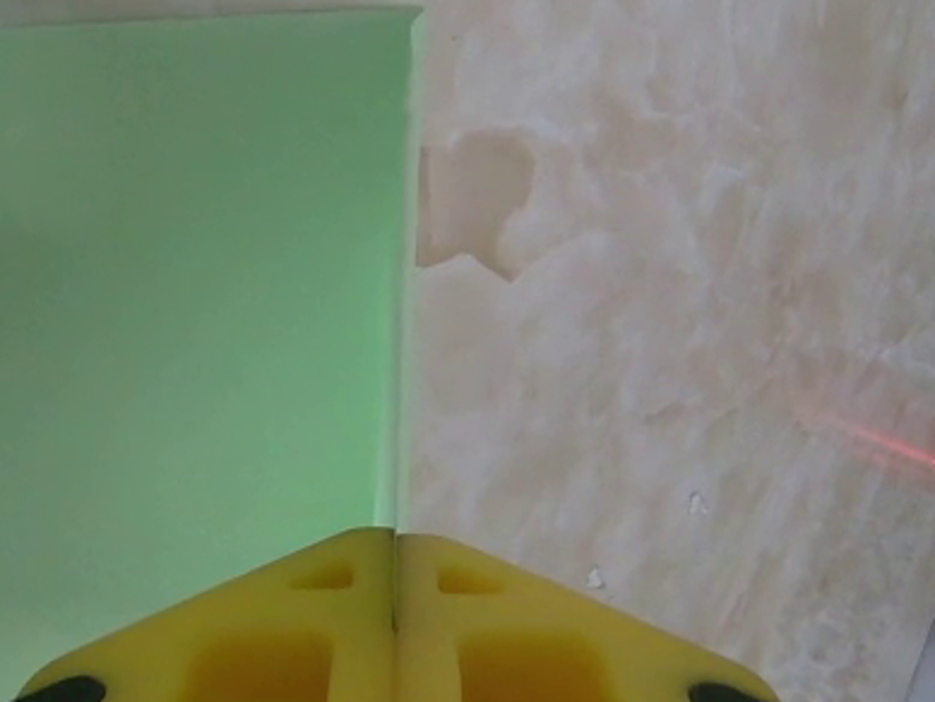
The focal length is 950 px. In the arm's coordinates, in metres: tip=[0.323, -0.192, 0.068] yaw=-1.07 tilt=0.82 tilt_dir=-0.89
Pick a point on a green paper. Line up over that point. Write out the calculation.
Green paper: pixel (70, 282)
Going straight down, the gripper lands at: (118, 404)
Error right in the image ≈ -0.005 m
Error up in the image ≈ 0.019 m
Image right, in the arm's axes = (cos(yaw), sin(yaw)) = (cos(-1.07), sin(-1.07)) = (0.480, -0.877)
Image up, in the arm's axes = (-sin(yaw), cos(yaw)) = (0.877, 0.480)
Move = error right × image right + error up × image up = -0.005 × (0.480, -0.877) + 0.019 × (0.877, 0.480) = (0.014, 0.014) m
Target = tip + move = (0.323, -0.192) + (0.014, 0.014) = (0.337, -0.178) m
Distance to move = √(0.014² + 0.014²) = 0.01980 m
Lined up to begin with (within 0.02 m)? 0.01980 < 0.02, so yes
